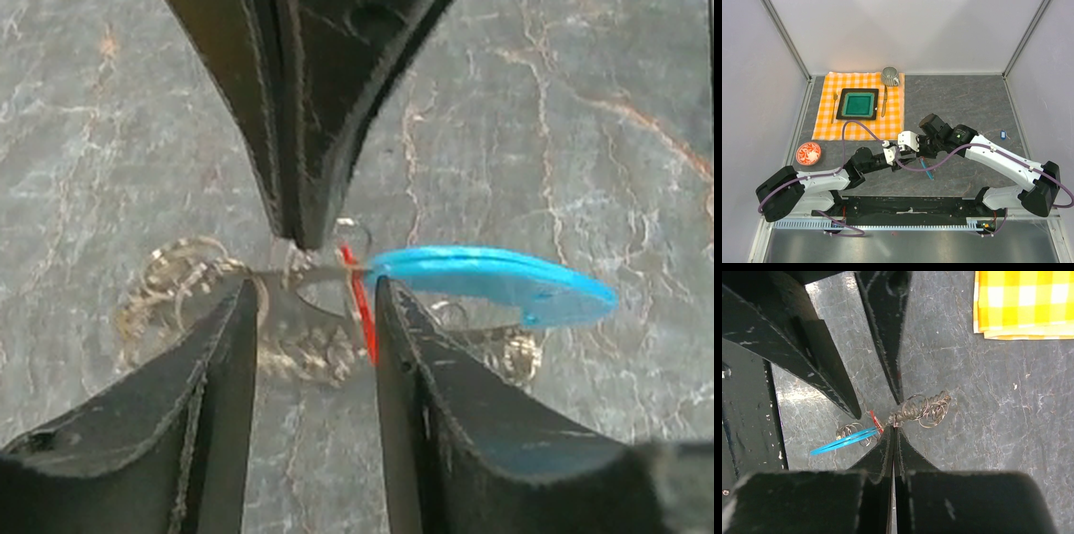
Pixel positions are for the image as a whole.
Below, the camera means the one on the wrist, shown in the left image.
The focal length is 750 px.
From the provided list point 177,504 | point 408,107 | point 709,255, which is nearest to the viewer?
point 177,504

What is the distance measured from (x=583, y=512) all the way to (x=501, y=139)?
1.195ft

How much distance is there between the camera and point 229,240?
1.216 ft

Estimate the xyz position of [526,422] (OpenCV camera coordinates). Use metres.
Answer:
(0.019, 0.017, 0.086)

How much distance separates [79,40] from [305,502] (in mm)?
349

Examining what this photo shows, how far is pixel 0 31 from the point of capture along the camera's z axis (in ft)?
1.64

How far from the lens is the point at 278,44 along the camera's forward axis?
0.11 metres

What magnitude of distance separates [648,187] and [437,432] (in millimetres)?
317

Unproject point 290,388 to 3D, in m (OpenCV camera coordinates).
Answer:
(-0.029, 0.051, 0.321)

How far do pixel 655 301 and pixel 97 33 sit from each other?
383 mm

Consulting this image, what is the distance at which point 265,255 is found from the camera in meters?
0.36

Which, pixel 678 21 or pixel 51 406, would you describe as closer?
pixel 51 406

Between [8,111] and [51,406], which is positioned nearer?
[51,406]

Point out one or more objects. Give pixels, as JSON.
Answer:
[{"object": "red key", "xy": [361, 298]}]

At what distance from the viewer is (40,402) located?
12.88 inches

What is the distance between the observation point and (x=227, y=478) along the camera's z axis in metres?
0.11

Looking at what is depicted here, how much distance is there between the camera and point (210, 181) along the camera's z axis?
1.296ft

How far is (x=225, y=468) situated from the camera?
103 millimetres
